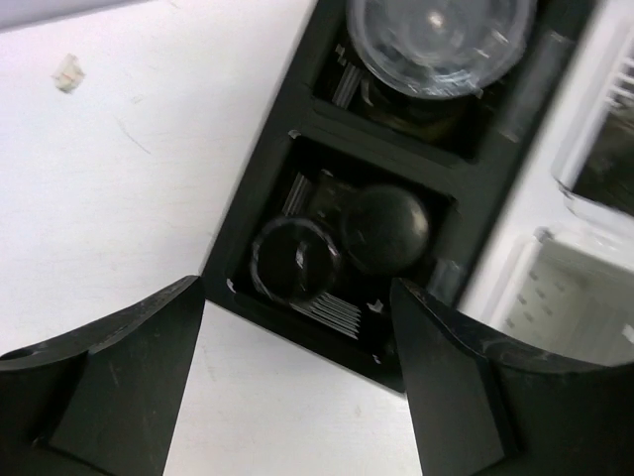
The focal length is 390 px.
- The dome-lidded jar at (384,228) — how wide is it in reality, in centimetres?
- 3.7 centimetres
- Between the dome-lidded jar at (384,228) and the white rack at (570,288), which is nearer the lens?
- the dome-lidded jar
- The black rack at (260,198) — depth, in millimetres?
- 175 millimetres
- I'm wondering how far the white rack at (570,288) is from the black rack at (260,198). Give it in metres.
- 0.210 metres
